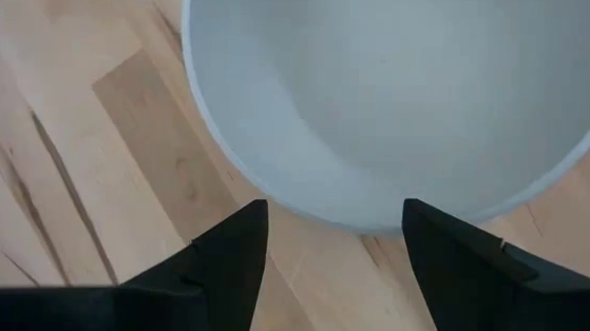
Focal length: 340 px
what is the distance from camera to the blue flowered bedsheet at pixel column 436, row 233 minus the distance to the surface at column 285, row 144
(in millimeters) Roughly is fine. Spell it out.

not found

I want to know how far the white bowl at pixel column 393, row 83 is from the camera. (in millimeters) Roughly is fine. Spell it out.

one hundred ninety-four millimetres

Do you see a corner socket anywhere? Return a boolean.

false

